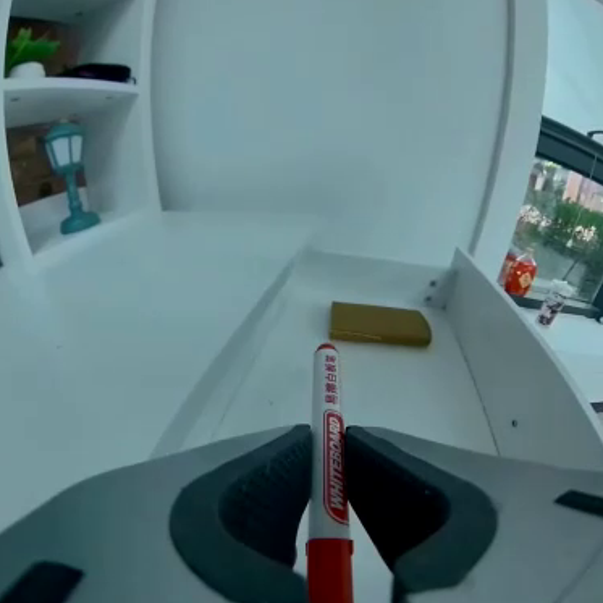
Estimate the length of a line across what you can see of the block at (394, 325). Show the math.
Real size ~ 15.1 cm
Endpoints: (331, 321), (431, 328)
Size in the image = sqrt((431 - 331)**2 + (328 - 321)**2) = 100 px
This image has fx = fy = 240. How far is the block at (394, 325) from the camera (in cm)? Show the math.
Depth = focal length * real size / size in the image = 240 * 15.1 / 100 = 36.2 cm
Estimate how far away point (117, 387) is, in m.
0.10
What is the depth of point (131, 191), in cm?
39.9
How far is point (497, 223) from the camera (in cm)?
51.5
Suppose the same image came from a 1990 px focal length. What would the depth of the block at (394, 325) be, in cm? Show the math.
Depth = focal length * real size / size in the image = 1990 * 15.1 / 100 = 300.5 cm
